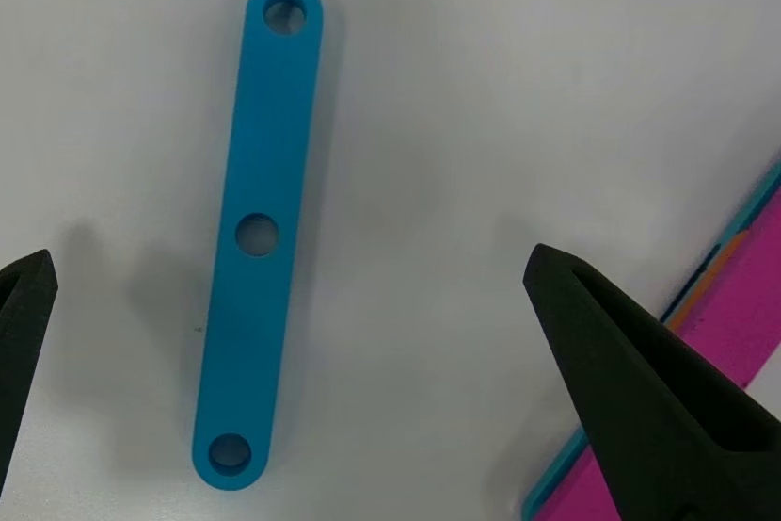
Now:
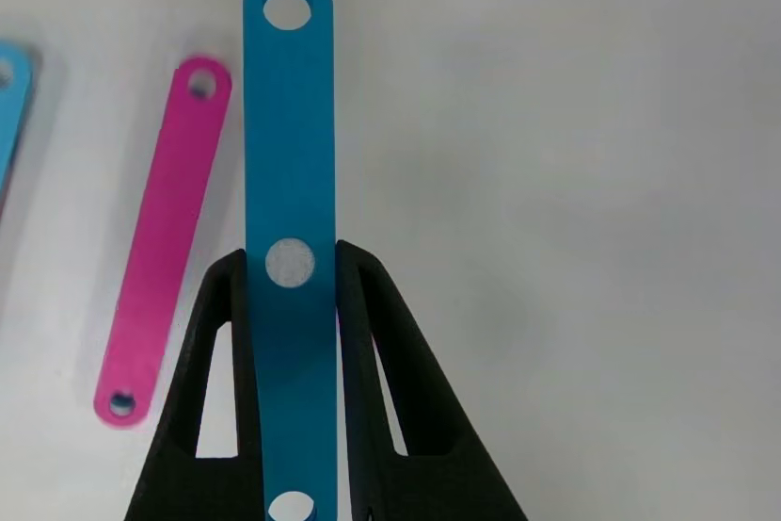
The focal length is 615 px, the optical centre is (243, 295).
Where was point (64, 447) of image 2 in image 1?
out of view
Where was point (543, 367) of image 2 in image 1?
out of view
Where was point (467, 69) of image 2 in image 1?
out of view
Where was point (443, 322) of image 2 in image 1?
out of view
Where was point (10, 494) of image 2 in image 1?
out of view
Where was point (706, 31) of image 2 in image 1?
out of view
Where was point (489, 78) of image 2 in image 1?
out of view
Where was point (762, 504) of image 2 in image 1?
out of view
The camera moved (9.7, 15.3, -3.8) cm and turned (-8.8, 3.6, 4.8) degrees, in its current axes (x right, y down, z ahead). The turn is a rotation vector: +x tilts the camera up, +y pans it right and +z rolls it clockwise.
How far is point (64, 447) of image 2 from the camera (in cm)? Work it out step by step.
Same point in image 1: out of view, so can't triangulate
Depth ≈ 23.0 cm
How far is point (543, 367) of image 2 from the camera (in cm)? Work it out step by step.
Same point in image 1: out of view, so can't triangulate
Depth ≈ 24.4 cm
